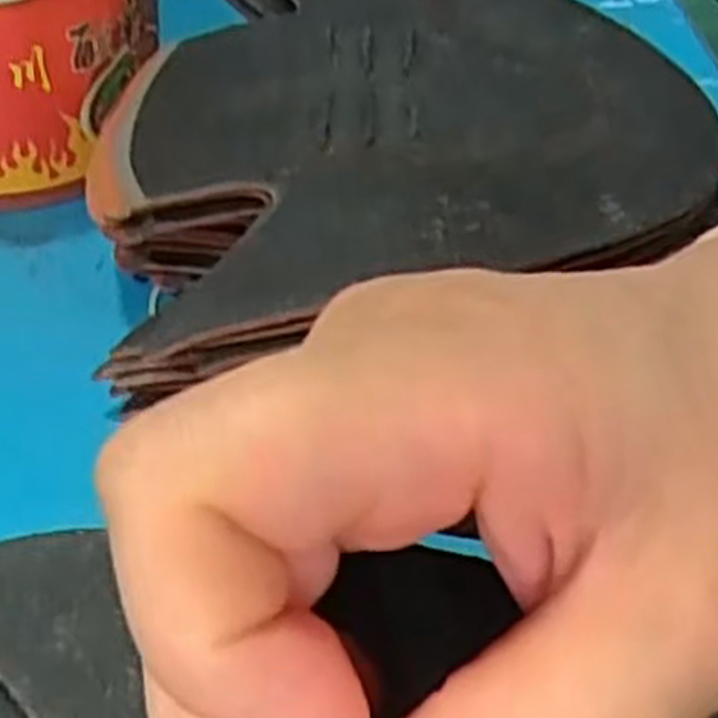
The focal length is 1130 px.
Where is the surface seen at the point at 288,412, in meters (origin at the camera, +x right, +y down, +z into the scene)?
(-0.008, 0.006, 0.126)

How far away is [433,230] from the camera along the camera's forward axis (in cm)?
26.8

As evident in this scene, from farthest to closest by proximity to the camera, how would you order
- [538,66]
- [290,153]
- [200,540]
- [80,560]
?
[538,66], [290,153], [80,560], [200,540]

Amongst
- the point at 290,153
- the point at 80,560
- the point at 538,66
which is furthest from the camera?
the point at 538,66

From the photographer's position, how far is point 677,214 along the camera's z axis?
0.287m

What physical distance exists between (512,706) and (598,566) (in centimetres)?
2.0

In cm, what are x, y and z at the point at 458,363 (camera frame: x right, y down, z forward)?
(1.2, 0.1, 13.2)

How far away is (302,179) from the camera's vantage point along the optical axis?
0.946 ft

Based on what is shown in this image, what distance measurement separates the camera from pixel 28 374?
1.063 feet

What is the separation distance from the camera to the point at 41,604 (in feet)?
0.625

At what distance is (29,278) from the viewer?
35.5 centimetres

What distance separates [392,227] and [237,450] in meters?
0.153

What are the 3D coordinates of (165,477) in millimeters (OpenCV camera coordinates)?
(-21, 13, 122)

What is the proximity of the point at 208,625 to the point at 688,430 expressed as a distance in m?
0.062

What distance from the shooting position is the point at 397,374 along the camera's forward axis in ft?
0.429

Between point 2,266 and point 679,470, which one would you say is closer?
point 679,470

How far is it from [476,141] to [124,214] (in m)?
0.095

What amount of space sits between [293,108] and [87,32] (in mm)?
82

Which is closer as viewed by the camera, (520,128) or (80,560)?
(80,560)

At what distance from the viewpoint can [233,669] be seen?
0.124m

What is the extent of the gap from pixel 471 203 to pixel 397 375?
0.153m

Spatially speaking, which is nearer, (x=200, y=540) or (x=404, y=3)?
(x=200, y=540)
